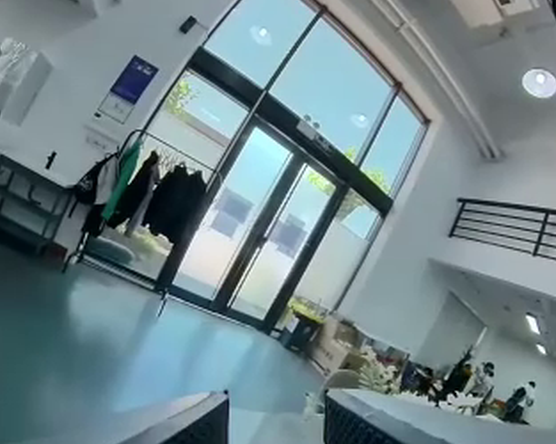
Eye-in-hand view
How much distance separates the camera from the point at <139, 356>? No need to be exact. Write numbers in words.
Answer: One hundred fifty-four centimetres
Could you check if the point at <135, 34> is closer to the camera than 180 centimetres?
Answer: No
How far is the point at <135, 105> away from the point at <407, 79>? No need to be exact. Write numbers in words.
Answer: Three hundred eighty-nine centimetres
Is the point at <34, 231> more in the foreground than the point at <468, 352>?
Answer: Yes
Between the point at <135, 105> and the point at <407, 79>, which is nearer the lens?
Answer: The point at <135, 105>
